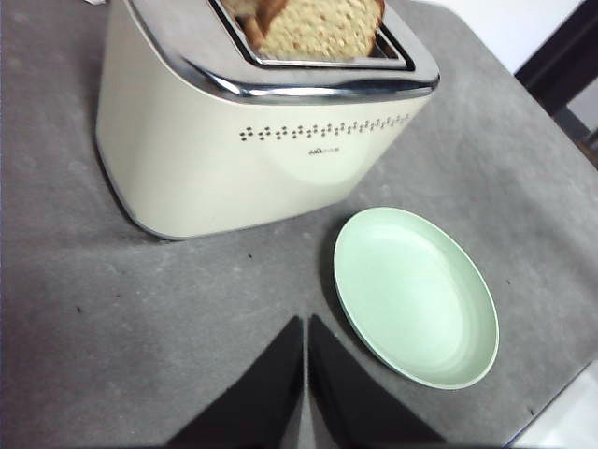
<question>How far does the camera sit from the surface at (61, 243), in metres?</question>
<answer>It's 0.335 m away.</answer>
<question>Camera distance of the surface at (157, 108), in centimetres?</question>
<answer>26.2 cm, roughly.</answer>
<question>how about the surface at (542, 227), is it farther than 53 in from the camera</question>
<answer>No</answer>
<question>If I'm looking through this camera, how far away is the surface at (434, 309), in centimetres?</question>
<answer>I'd say 46.5 cm.</answer>
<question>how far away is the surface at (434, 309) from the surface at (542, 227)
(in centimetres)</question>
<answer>Just about 32.4 cm.</answer>
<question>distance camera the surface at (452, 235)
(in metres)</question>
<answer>0.563 m from the camera.</answer>
